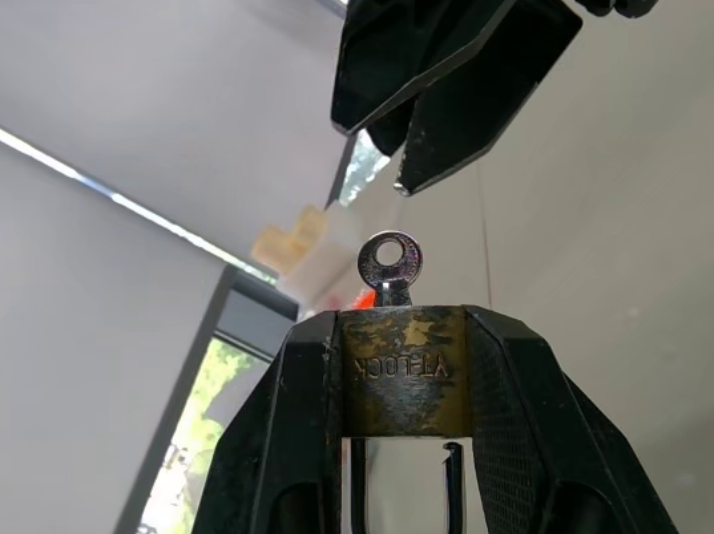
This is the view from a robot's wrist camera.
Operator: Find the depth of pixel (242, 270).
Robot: 1.007 m.
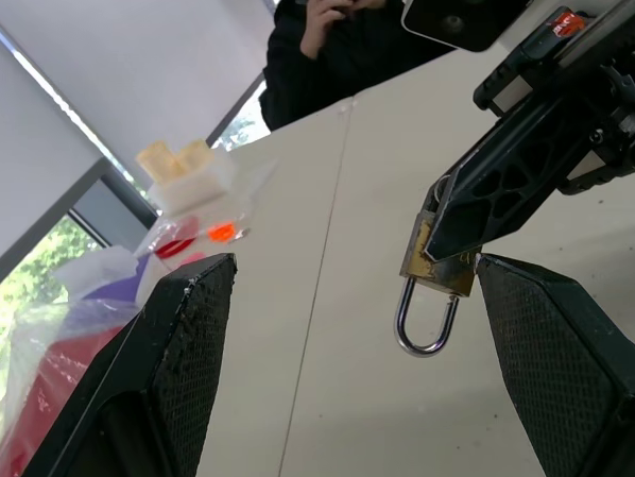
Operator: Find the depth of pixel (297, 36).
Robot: 0.898 m.
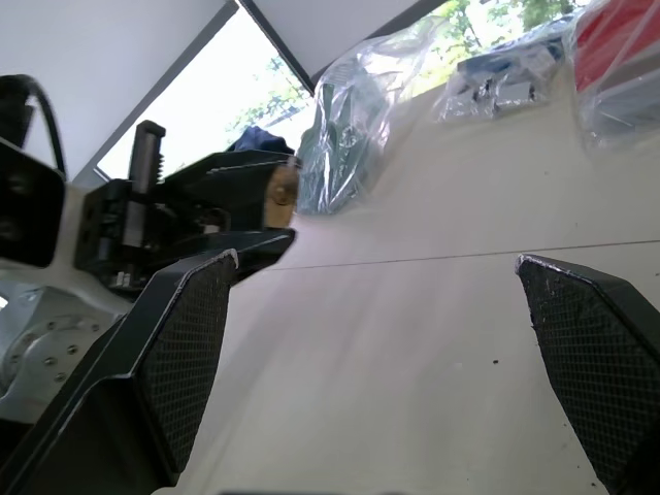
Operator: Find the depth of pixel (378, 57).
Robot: 0.559 m.
